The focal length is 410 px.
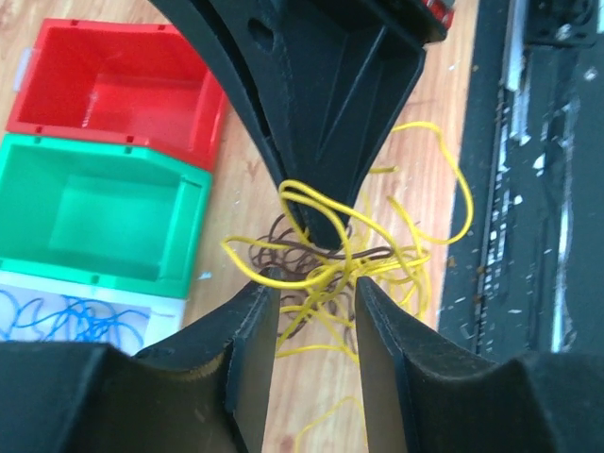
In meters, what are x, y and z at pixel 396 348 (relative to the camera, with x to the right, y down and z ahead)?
(0.019, 0.024, 0.080)

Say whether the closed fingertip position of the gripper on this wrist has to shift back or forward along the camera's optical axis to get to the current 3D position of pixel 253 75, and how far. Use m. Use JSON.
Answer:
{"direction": "back", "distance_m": 0.028}

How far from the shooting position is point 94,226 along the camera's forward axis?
430 millimetres

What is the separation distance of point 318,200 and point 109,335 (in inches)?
13.45

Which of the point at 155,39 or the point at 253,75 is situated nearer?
the point at 253,75

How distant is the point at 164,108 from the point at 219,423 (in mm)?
437

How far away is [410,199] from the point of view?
0.393 m

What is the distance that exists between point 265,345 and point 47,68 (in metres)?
0.414

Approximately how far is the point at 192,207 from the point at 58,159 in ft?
0.450

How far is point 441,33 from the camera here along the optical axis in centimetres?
13.5

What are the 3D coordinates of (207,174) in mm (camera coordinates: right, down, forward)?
(-90, -50, 393)

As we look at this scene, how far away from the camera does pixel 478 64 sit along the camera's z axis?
0.421 metres

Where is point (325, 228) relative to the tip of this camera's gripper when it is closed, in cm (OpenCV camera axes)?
(0.3, -1.9, -0.2)

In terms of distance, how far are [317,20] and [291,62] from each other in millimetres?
17

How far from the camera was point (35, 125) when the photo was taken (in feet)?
1.222

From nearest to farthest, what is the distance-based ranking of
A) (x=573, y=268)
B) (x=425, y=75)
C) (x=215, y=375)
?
(x=215, y=375), (x=573, y=268), (x=425, y=75)

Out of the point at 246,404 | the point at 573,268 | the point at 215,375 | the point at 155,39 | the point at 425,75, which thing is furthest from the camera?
the point at 425,75

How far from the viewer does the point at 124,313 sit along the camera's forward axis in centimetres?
39.6

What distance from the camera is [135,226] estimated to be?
16.68 inches

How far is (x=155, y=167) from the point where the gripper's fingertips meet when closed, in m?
0.268

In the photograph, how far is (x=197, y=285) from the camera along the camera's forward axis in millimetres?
403

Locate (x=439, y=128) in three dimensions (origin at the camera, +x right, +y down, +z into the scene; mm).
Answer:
(139, -98, 405)

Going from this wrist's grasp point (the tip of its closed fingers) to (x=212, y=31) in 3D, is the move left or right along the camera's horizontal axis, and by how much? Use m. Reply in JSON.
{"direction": "left", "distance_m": 0.031}

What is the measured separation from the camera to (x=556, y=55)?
0.404m

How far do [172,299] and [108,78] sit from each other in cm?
27.0

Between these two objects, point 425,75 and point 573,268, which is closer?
point 573,268

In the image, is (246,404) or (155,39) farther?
(155,39)
